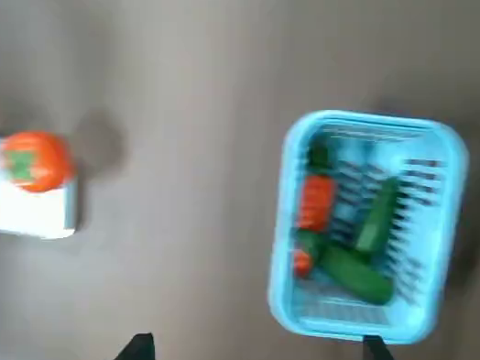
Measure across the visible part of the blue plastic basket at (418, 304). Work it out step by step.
Actual span ≈ 27.2 cm
Opposite edges: (355, 340), (379, 116)
Span in the image = sqrt((379 - 355)^2 + (340 - 116)^2) = 225 px
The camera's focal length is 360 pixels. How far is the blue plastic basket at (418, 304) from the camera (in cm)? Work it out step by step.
Distance = focal length * actual span / span in the image = 360 * 27.2 / 225 = 43.5 cm
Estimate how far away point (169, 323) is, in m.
0.613
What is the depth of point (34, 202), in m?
0.551
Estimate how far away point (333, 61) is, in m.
0.530
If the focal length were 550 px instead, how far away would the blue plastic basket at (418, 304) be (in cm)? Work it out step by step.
Distance = focal length * actual span / span in the image = 550 * 27.2 / 225 = 66.5 cm
